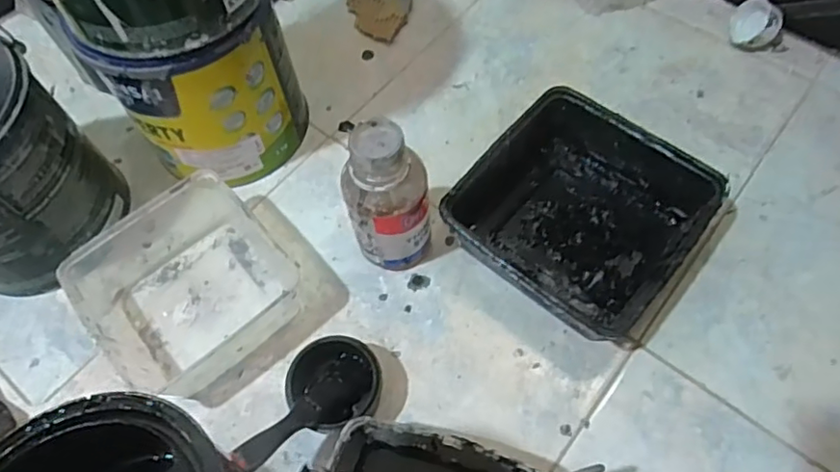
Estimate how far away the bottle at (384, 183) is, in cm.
53.1
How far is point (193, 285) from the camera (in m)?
0.522
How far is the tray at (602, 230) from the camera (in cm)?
57.1
